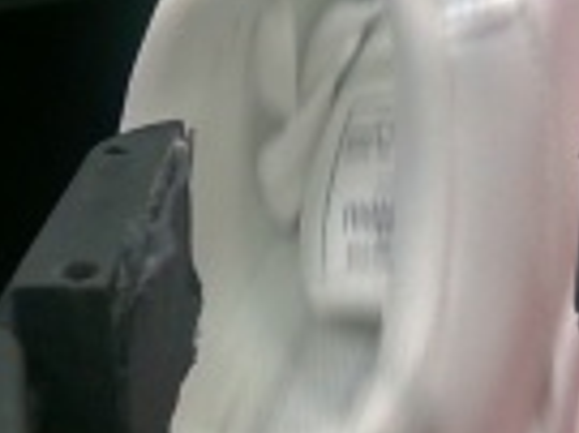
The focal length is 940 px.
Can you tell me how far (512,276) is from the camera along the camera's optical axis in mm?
139

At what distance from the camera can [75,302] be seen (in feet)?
0.250

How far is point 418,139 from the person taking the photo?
13.4cm

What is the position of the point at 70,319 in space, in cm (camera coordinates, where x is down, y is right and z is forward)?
(0.8, -1.8, 7.7)

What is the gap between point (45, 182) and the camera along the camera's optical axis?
1258 mm

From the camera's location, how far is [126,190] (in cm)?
9.2

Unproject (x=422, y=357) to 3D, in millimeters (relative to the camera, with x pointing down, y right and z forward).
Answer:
(20, 19, 132)

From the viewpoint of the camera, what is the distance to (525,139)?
139 mm

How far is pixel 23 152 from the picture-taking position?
1234mm

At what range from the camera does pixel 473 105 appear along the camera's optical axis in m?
0.135

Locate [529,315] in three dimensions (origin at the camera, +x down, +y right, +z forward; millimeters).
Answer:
(15, 37, 145)

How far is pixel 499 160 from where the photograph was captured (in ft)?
0.451
